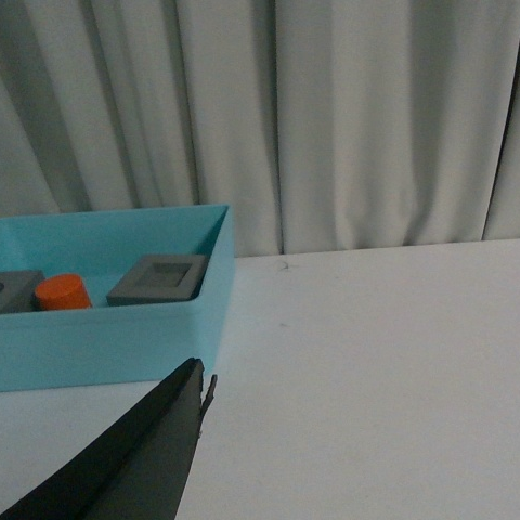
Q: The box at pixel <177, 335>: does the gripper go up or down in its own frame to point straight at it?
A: Down.
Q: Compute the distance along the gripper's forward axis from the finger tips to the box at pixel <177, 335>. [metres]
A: 0.257 m.
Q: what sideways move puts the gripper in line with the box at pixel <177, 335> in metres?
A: Left 0.155 m.
